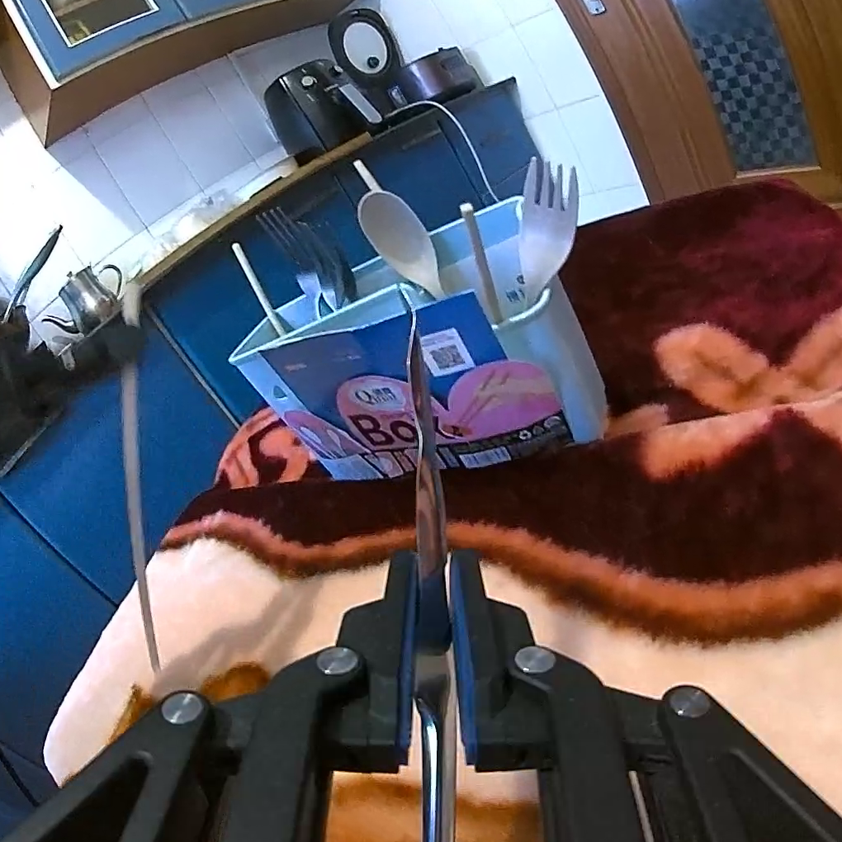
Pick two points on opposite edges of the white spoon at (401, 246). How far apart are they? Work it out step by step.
True size ≈ 2.8 cm
Edge pixels: (383, 260), (426, 229)
Size in the image = sqrt((426 - 383)^2 + (260 - 229)^2) = 53 px
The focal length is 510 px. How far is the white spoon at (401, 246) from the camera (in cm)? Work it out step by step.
Depth = focal length * true size / size in the image = 510 * 2.8 / 53 = 26.9 cm
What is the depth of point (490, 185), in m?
1.237
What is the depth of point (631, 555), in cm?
18.1
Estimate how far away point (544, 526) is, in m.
0.216
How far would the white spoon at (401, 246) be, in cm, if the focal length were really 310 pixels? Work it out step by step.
Depth = focal length * true size / size in the image = 310 * 2.8 / 53 = 16.4 cm
